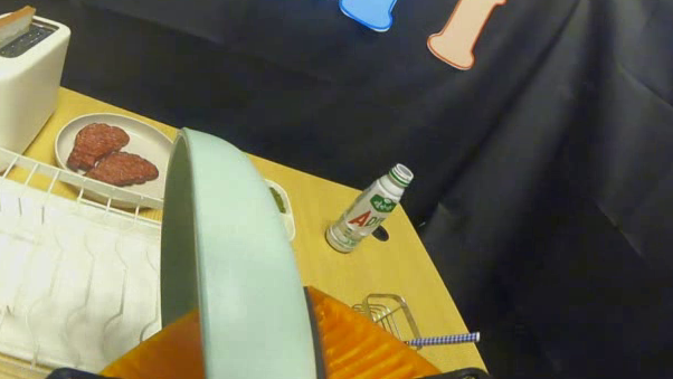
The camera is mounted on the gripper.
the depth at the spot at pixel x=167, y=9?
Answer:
~55.3 cm.
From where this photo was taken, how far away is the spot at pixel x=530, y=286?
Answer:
~89.2 cm.
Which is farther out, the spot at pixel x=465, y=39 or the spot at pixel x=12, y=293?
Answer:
The spot at pixel x=465, y=39.
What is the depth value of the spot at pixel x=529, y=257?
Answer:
~92.2 cm.
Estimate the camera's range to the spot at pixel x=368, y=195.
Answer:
~57.9 cm.
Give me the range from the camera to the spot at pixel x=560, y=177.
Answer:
~90.4 cm.
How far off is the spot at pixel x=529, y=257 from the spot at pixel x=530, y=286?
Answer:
~9.4 cm.
